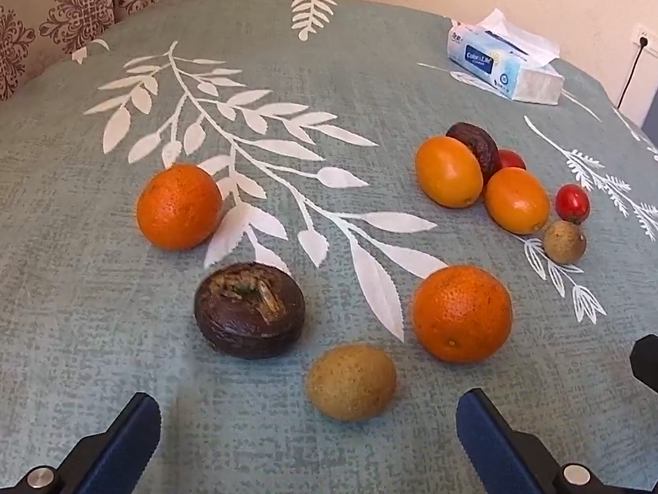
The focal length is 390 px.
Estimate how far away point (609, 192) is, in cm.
25.7
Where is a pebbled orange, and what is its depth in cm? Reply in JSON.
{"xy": [180, 203], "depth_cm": 15.0}
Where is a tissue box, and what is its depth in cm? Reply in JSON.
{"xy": [486, 54], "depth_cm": 34.2}
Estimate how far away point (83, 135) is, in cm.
21.3
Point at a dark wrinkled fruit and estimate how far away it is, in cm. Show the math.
Position in the image: (250, 309)
Edges: (194, 310), (304, 310)
Span in the image = 304 − 194 = 110 px
True span ≈ 3.8 cm
Depth = focal length × true span / span in the image = 390 × 3.8 / 110 = 13.5 cm
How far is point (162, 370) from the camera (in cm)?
13.0
